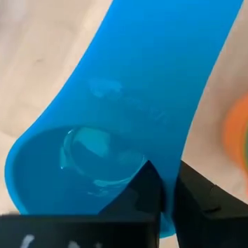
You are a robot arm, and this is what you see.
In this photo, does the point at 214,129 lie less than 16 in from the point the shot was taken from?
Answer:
Yes.
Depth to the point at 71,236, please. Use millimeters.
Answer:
Approx. 37 mm.
